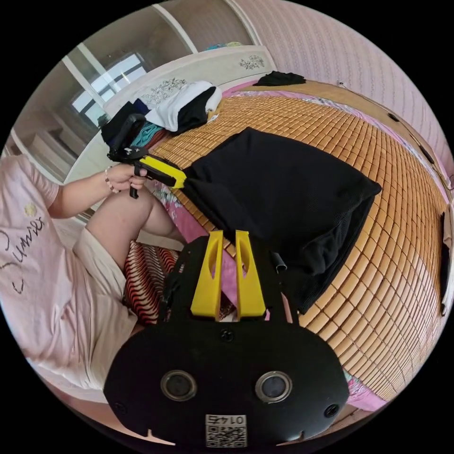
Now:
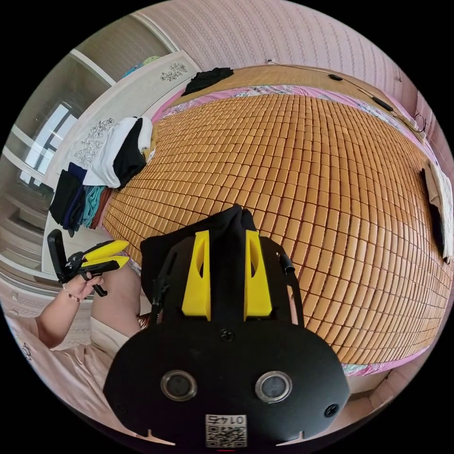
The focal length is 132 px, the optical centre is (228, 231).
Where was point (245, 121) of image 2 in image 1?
[303, 117]
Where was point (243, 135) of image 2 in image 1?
[298, 124]
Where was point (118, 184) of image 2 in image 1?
[176, 129]
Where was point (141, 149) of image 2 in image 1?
[207, 109]
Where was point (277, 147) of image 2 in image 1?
[322, 140]
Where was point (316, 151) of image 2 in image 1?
[354, 153]
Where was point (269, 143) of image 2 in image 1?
[317, 135]
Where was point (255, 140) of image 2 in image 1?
[306, 131]
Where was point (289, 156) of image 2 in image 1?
[330, 148]
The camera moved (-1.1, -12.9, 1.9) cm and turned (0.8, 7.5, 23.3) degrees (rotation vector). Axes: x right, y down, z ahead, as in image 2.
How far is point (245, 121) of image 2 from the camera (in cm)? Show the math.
Match in image 1: (303, 117)
Lens distortion: too large to triangulate
Depth ~ 34.6 cm
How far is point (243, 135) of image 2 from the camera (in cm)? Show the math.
Match in image 1: (298, 124)
Lens distortion: too large to triangulate
Depth ~ 32.9 cm
